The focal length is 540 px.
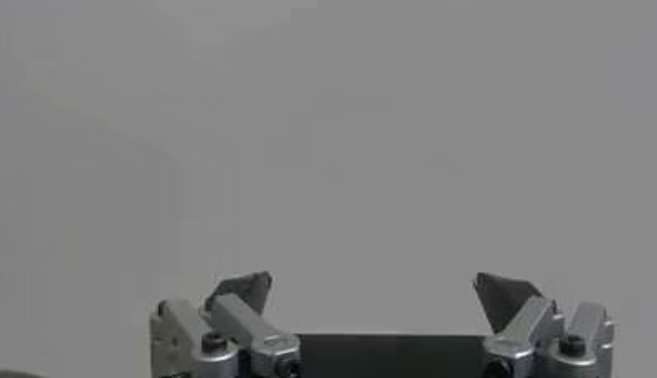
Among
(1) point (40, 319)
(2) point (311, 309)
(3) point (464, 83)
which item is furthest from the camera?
(1) point (40, 319)

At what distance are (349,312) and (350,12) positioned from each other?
0.897ft

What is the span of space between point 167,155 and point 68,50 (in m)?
0.177

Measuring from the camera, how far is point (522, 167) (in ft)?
1.401

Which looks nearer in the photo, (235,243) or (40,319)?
(235,243)

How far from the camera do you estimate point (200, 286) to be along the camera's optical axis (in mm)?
560

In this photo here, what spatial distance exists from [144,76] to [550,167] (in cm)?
42.2

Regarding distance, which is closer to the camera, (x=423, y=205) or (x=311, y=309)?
(x=423, y=205)

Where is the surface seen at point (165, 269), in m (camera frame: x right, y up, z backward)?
(-0.169, -0.083, -0.577)

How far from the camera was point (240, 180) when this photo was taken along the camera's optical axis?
53.9 cm

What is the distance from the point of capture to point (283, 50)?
520mm

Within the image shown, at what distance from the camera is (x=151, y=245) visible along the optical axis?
0.584 m

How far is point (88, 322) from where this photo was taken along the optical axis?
62.1 centimetres

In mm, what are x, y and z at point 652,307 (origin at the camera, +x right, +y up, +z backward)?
(244, -89, -401)

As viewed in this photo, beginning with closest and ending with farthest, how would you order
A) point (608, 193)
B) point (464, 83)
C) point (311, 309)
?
point (608, 193)
point (464, 83)
point (311, 309)

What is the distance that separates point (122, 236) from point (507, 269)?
0.403 m

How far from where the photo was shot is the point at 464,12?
0.448 m

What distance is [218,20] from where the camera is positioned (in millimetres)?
549

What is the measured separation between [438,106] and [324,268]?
17.9cm

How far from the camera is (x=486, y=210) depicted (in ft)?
1.437

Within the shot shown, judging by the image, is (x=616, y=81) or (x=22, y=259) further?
(x=22, y=259)

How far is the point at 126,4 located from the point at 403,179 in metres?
0.370

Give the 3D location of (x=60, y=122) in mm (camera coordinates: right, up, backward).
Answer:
(-308, 77, -628)
